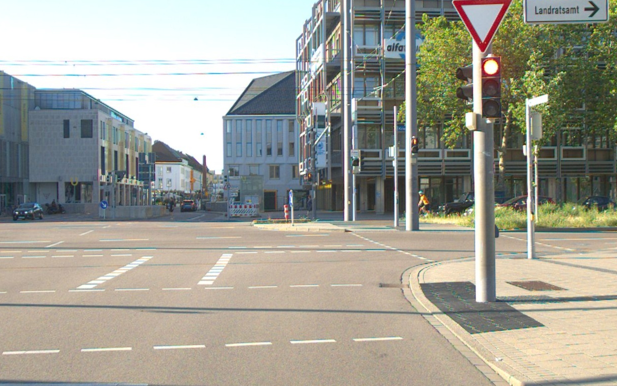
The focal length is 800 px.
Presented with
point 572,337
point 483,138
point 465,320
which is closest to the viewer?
point 572,337

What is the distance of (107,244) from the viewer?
78.5 feet

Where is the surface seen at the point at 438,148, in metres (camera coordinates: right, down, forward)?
(10.76, -3.46, 66.43)

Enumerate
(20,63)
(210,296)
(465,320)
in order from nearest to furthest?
(465,320) → (210,296) → (20,63)

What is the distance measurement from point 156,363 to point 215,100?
3051 cm

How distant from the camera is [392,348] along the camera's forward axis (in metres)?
8.14

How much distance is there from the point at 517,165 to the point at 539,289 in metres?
56.7

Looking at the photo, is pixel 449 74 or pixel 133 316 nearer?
pixel 133 316

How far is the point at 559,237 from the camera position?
26.0 meters

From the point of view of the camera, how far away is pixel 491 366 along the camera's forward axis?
23.8ft

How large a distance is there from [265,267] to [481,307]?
655cm

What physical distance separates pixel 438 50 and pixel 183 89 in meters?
27.0

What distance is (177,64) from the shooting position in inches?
1333

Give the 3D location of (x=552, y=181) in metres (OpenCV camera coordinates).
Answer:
(20.98, -0.96, 69.01)

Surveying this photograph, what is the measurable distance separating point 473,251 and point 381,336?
509 inches

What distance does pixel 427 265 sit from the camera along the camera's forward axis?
1685 centimetres

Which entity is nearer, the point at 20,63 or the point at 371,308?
the point at 371,308

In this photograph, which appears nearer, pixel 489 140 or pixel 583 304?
pixel 583 304

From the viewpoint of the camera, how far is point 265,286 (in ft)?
43.0

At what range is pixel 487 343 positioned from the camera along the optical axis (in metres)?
8.23

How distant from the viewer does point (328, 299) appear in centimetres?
1142

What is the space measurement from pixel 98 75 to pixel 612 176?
174 ft

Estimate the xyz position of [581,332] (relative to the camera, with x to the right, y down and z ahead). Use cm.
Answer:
(289, 141, 850)
